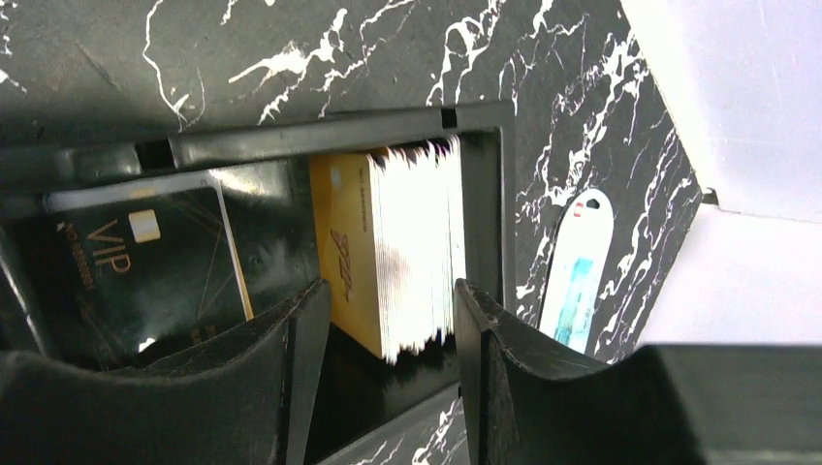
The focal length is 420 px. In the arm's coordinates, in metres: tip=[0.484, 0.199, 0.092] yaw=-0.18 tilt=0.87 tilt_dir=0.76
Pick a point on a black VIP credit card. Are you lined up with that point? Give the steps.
Black VIP credit card: at (129, 259)
Where the gripper would land if lowered vertically: (332, 259)
Offset right in the picture ≈ -0.075 m
Offset up in the picture ≈ 0.008 m
Picture right, in the arm's axes = (cos(yaw), sin(yaw)) = (cos(-0.18), sin(-0.18)) = (0.984, -0.179)
Picture up, in the arm's axes = (-sin(yaw), cos(yaw)) = (0.179, 0.984)
Move = offset right × picture right + offset up × picture up = -0.075 × (0.984, -0.179) + 0.008 × (0.179, 0.984) = (-0.072, 0.021) m
Target = tip + move = (0.484, 0.199) + (-0.072, 0.021) = (0.412, 0.220) m
Length of the move = √((-0.072)² + 0.021²) = 0.075 m
Lined up (within 0.02 m)? 0.075 ≥ 0.02, so no
